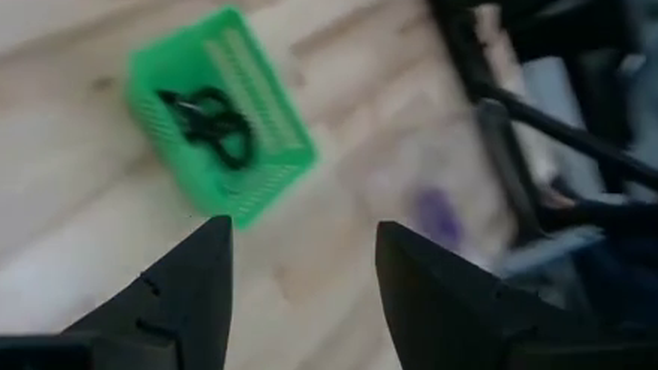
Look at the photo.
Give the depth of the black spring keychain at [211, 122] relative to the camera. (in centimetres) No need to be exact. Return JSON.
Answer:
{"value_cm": 44}
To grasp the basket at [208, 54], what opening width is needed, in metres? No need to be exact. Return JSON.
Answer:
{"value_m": 0.12}
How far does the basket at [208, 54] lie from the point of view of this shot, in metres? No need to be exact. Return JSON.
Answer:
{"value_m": 0.44}
